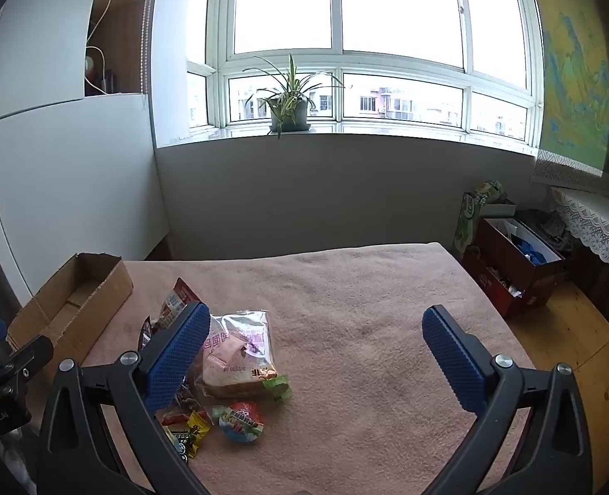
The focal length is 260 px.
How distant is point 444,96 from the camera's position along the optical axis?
127.5 centimetres

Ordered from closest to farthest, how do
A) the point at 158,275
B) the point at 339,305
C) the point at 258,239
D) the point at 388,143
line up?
the point at 339,305
the point at 158,275
the point at 388,143
the point at 258,239

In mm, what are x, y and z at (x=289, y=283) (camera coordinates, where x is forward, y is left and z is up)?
(401, 23, -57)

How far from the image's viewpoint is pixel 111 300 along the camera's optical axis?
0.321m

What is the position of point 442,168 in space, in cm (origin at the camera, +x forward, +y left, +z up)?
(76.6, -47.6, 26.9)

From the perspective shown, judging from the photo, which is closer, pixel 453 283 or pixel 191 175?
pixel 453 283

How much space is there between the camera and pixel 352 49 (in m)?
1.174

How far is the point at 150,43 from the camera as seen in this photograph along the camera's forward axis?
1.760ft

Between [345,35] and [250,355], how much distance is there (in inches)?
64.82

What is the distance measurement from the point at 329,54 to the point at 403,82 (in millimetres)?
486

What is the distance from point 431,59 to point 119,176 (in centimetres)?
176.9

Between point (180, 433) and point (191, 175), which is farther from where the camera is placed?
point (191, 175)

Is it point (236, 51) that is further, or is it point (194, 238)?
point (236, 51)

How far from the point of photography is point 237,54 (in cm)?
116.2

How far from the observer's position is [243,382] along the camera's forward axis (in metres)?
0.224

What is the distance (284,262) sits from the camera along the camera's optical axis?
45.0 cm

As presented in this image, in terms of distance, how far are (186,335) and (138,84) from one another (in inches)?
36.08

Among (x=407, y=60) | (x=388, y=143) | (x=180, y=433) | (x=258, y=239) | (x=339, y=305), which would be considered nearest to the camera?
(x=180, y=433)

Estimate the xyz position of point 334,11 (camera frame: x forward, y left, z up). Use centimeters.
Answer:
(102.1, -16.5, 138.2)

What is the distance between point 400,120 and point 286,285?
142.6 centimetres

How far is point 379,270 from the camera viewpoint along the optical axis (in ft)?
1.378

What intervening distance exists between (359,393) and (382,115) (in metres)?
1.546

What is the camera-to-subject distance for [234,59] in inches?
46.07
